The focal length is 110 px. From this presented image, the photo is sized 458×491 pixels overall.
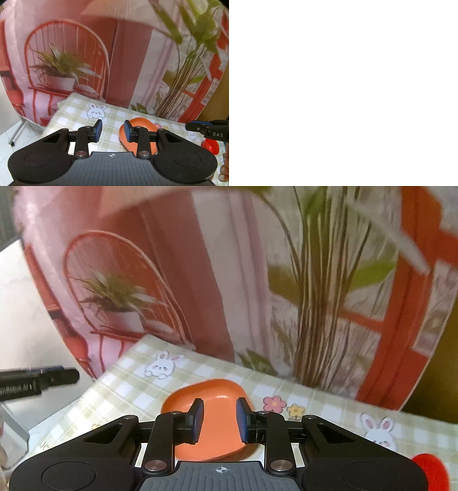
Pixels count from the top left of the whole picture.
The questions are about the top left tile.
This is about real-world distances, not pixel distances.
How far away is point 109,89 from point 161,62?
0.225m

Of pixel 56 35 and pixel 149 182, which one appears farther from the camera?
pixel 56 35

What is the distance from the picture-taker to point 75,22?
258 millimetres

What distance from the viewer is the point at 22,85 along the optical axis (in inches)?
17.05

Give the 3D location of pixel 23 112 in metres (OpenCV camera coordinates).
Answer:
(-0.626, 0.115, 0.544)

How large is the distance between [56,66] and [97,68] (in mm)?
171

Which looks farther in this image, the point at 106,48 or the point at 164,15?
the point at 106,48

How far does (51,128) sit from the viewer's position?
30.3 centimetres

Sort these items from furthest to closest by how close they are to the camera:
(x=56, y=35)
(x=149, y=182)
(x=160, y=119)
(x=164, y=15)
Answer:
(x=160, y=119)
(x=56, y=35)
(x=164, y=15)
(x=149, y=182)

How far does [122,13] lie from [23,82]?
1.875ft

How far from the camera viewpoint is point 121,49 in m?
0.308

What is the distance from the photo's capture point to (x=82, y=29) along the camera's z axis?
0.274 m

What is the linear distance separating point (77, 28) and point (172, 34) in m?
0.289

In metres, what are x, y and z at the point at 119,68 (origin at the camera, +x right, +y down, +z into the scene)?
(0.023, -0.096, 0.355)

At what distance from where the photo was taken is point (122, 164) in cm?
5.0

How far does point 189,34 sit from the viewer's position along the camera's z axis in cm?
22.2

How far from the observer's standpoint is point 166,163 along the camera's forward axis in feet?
0.150
